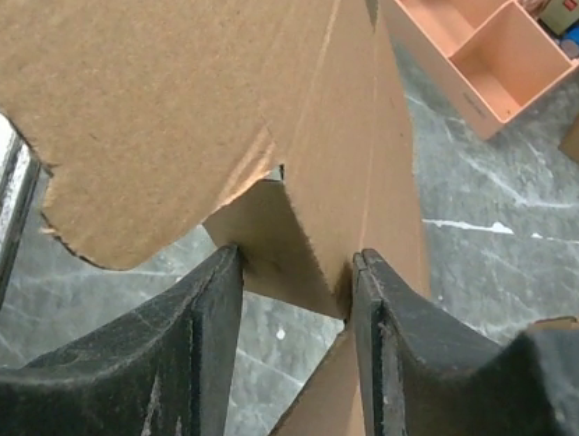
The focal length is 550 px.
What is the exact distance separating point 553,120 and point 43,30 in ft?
1.893

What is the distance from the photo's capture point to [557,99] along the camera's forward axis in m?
0.556

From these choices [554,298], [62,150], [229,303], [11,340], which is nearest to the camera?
[62,150]

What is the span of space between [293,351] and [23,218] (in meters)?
0.253

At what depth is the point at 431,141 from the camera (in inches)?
20.76

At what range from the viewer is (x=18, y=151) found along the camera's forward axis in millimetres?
482

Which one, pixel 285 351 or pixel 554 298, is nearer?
pixel 285 351

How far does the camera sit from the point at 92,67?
7.0 cm

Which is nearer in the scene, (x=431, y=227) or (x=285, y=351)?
(x=285, y=351)

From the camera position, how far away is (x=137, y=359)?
2.81 inches

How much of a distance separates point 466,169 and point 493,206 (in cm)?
4.3

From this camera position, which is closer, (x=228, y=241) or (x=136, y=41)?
(x=136, y=41)

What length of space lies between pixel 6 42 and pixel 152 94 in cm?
2.3

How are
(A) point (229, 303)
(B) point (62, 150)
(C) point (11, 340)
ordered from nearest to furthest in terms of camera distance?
(B) point (62, 150) < (A) point (229, 303) < (C) point (11, 340)

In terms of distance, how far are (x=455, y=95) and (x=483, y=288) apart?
7.40 inches

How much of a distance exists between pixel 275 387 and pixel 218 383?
351mm

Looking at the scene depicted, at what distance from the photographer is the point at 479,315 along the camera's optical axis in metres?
0.486

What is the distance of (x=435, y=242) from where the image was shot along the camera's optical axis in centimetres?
50.1

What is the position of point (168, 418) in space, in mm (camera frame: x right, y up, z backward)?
(-18, -30, -84)

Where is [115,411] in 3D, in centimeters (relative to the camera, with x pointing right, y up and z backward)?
(-1.9, -2.1, -6.3)

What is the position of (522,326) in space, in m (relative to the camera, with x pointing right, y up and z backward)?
(0.210, -0.098, -0.488)

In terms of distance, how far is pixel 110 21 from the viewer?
0.072 metres

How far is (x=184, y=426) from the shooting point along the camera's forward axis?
94 mm
